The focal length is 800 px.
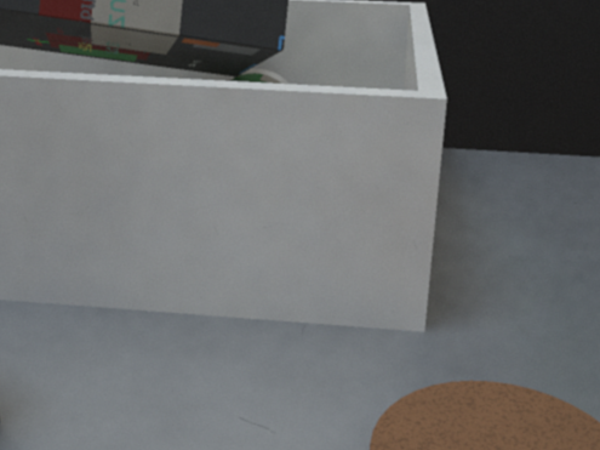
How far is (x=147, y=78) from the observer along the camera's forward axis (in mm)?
376

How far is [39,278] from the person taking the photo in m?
0.415

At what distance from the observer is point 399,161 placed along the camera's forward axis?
0.368m

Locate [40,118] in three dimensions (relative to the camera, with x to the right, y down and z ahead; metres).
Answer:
(-0.123, -0.051, 0.379)

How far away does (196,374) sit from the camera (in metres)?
0.364

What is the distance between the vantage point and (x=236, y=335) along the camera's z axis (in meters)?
0.395

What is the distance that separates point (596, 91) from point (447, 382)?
745mm

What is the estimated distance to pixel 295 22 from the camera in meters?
0.632

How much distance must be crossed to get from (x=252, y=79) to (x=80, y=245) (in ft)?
0.774

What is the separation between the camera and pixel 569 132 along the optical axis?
1.016m

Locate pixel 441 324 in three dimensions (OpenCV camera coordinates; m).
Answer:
(0.073, 0.051, 0.409)

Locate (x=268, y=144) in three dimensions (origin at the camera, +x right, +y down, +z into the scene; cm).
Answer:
(-1.5, -3.7, 37.2)

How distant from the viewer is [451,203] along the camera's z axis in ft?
1.843

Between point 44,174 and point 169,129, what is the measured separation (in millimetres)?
69

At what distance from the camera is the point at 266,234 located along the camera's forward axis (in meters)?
0.390
